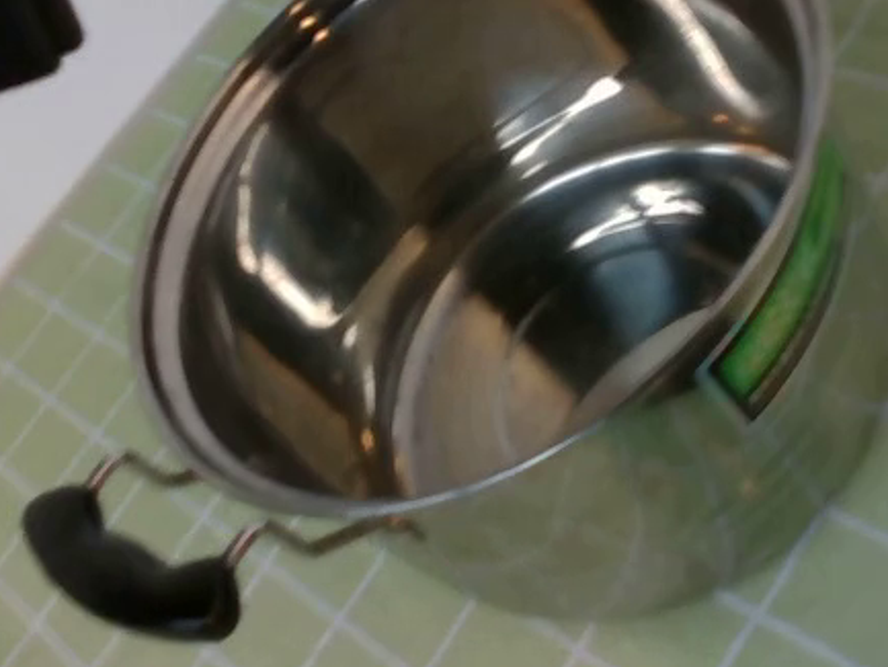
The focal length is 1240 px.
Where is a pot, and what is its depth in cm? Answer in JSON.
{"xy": [515, 288], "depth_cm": 48.8}
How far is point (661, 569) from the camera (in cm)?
36.5
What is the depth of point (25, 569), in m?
0.552
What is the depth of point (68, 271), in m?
0.634
